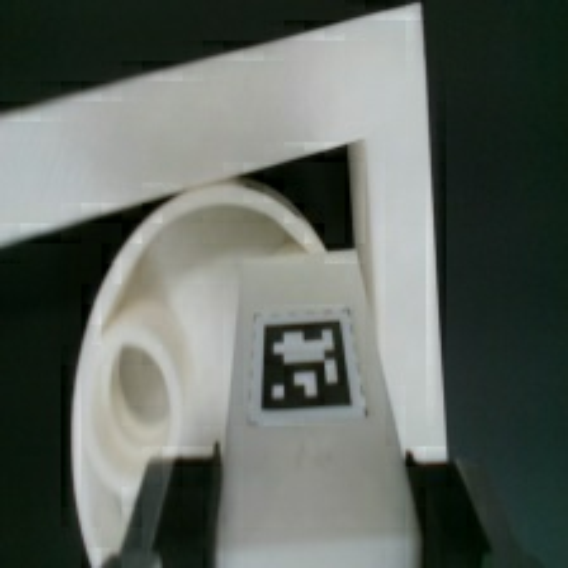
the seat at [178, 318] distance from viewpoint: 151 millimeters.
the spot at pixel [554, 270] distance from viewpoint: 165 millimeters.
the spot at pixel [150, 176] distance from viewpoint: 124 millimeters.
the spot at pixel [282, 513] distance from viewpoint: 73 millimeters.
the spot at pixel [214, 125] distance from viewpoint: 123 millimeters.
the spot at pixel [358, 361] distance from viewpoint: 92 millimeters.
